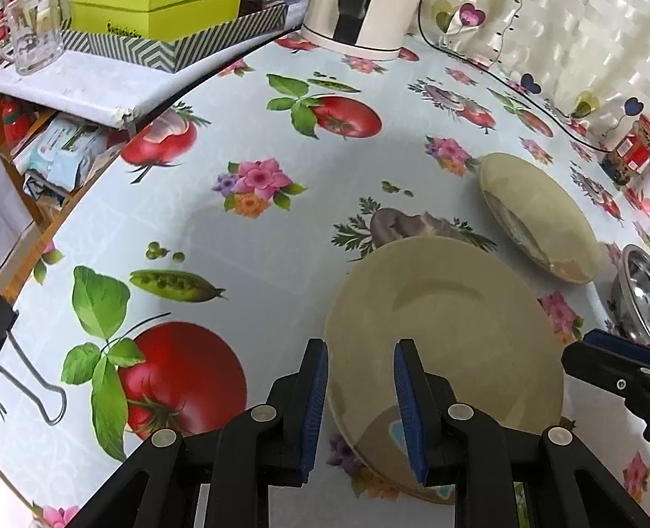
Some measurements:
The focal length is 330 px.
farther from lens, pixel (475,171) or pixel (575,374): Pixel (475,171).
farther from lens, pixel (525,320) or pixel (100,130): Pixel (100,130).
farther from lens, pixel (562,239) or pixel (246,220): Pixel (562,239).
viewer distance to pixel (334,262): 19.6 cm.
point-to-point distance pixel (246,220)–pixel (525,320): 18.2 cm.
